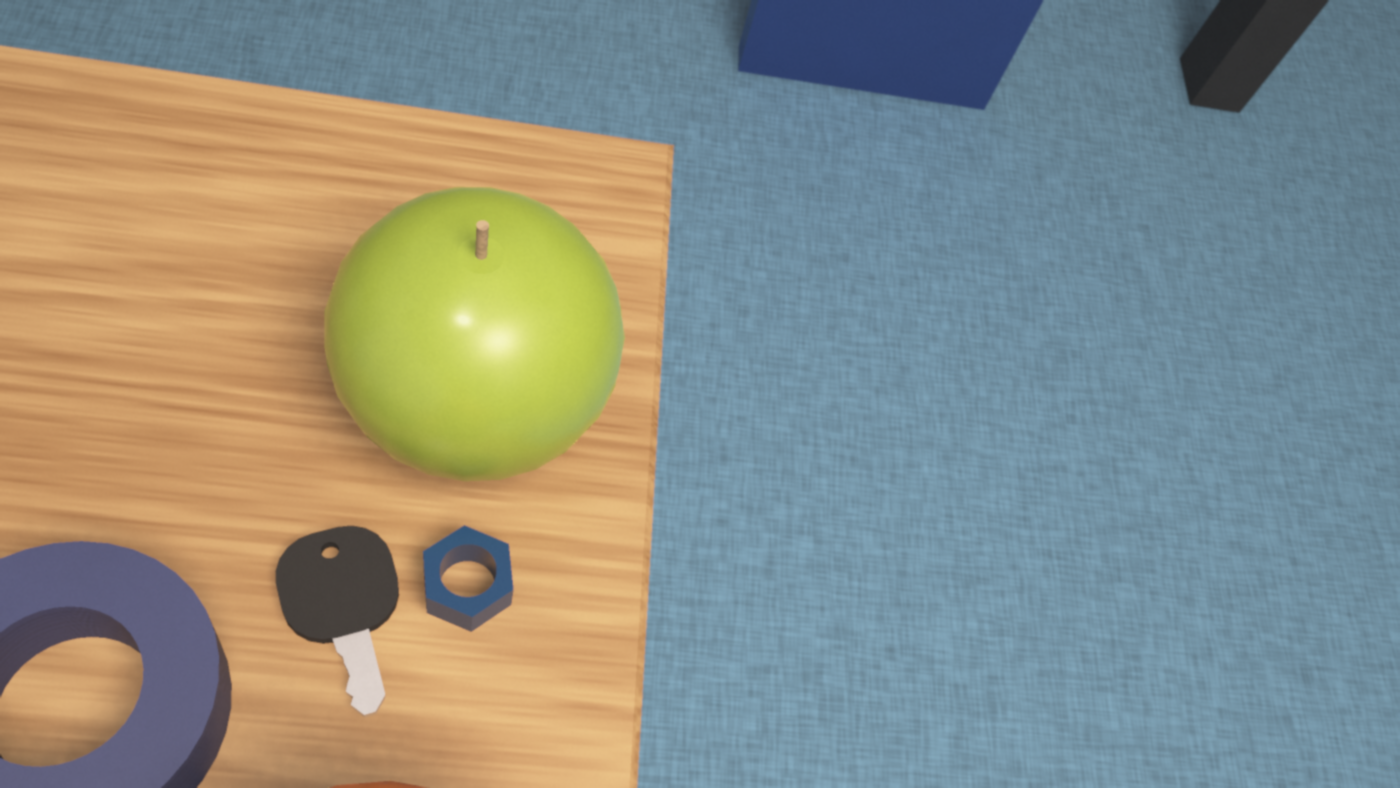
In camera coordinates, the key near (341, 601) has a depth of 28 centimeters.
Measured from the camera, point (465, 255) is 26 centimeters away.
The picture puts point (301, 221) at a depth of 33 centimeters.
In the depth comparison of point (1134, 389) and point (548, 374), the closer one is point (548, 374).
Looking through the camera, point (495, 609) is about 28 centimeters away.
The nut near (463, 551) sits 29 centimeters from the camera.
